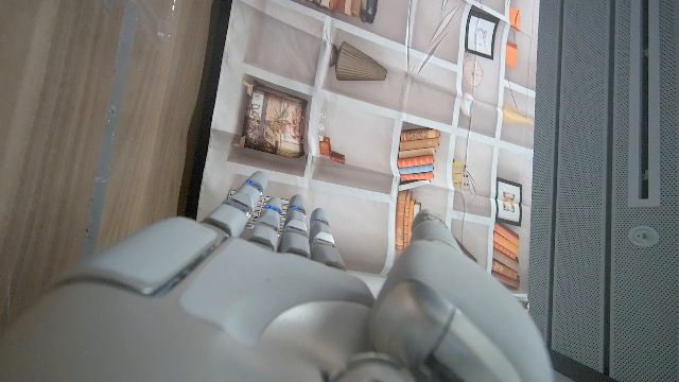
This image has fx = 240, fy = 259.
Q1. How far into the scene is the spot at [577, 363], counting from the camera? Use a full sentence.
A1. In camera coordinates, the spot at [577, 363] has a depth of 109.3 centimeters.

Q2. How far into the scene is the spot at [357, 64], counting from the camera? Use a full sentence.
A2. In camera coordinates, the spot at [357, 64] has a depth of 52.8 centimeters.

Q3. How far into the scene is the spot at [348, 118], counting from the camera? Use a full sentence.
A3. In camera coordinates, the spot at [348, 118] has a depth of 53.0 centimeters.

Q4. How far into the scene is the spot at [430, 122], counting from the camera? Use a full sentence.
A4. In camera coordinates, the spot at [430, 122] has a depth of 58.8 centimeters.

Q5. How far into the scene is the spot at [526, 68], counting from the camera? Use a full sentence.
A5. In camera coordinates, the spot at [526, 68] has a depth of 68.2 centimeters.

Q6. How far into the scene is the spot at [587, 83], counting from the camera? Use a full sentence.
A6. In camera coordinates, the spot at [587, 83] has a depth of 116.3 centimeters.

